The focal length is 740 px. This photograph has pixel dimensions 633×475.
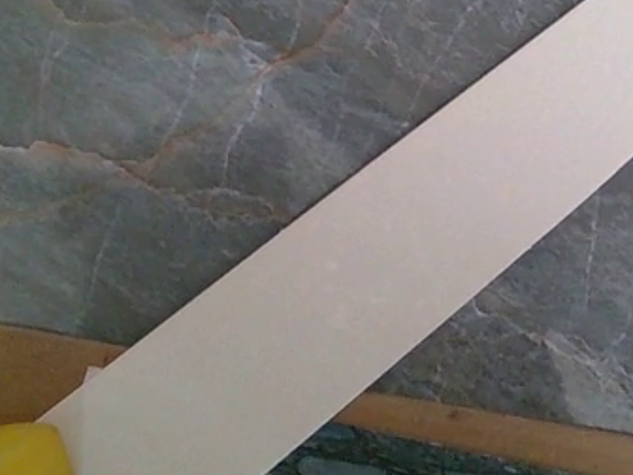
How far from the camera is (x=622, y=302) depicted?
0.376 feet

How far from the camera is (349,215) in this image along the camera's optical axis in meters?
0.106

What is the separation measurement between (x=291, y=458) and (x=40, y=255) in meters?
0.043

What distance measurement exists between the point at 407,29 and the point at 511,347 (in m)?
0.050

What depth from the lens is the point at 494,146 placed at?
0.358ft

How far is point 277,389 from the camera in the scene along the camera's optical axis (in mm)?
105

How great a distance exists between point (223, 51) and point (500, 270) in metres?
0.051

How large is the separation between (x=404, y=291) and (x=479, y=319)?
13mm

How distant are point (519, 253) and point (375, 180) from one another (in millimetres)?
25

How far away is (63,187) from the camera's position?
100mm

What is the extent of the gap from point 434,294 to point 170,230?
0.126ft

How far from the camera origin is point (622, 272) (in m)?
0.114

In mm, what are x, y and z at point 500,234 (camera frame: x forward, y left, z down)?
(110, -28, 0)

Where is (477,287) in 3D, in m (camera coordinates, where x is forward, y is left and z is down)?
(0.109, -0.024, 0.007)

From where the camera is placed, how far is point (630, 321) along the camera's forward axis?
115 millimetres

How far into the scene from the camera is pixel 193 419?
103mm

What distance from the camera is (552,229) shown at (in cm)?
11.2

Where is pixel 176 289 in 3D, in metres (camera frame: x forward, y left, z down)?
(0.103, 0.019, 0.007)
